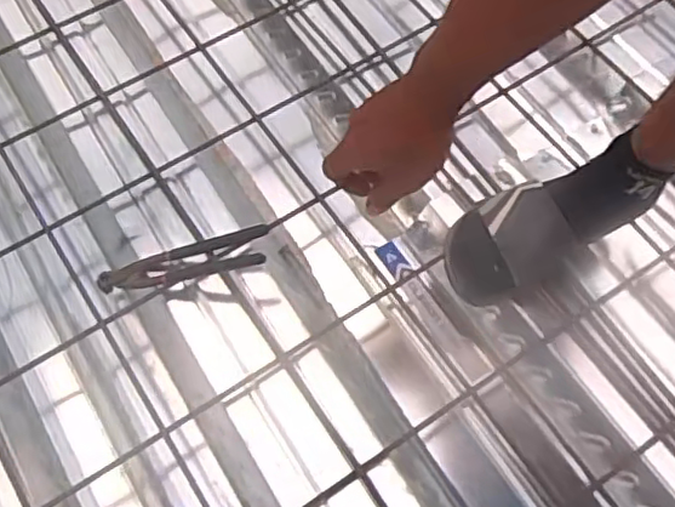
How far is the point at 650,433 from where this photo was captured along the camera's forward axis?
788mm

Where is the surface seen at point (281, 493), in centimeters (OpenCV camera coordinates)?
(-5.9, 25.1, 76.1)

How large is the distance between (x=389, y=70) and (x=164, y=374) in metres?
0.524

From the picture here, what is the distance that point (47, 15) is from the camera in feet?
3.551

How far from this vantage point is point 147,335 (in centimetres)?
91.4

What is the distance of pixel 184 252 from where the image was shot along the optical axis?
0.868m

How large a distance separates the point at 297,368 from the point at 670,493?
16.65 inches

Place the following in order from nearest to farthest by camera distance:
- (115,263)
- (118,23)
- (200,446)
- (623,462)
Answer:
1. (623,462)
2. (200,446)
3. (115,263)
4. (118,23)

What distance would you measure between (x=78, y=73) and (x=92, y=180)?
17.8cm

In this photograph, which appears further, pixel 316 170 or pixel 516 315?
pixel 316 170

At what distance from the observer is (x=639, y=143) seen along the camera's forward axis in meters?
0.698

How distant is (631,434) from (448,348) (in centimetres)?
22.3

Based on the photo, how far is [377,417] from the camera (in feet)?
2.666

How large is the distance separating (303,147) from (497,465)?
0.541 metres

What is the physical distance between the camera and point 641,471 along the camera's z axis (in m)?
0.780

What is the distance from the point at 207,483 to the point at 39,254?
0.384 metres

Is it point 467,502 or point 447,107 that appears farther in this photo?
point 467,502

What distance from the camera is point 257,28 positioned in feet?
3.536

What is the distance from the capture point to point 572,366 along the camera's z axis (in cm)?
83.1

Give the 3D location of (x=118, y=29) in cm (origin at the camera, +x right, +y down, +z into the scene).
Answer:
(-32.8, -33.5, 108.4)

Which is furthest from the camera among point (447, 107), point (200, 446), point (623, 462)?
point (200, 446)

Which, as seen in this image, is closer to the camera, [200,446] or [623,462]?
[623,462]

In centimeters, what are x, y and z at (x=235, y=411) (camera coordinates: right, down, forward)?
(-11.5, 17.9, 81.9)
